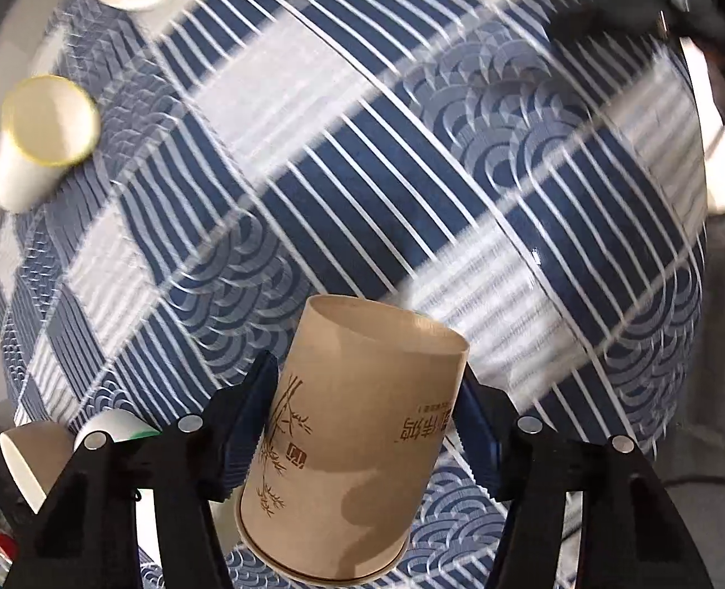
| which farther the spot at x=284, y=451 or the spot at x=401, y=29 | The spot at x=401, y=29. |
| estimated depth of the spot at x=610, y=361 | 117 mm. |
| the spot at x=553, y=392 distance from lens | 124 mm. |
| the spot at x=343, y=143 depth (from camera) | 130 mm. |
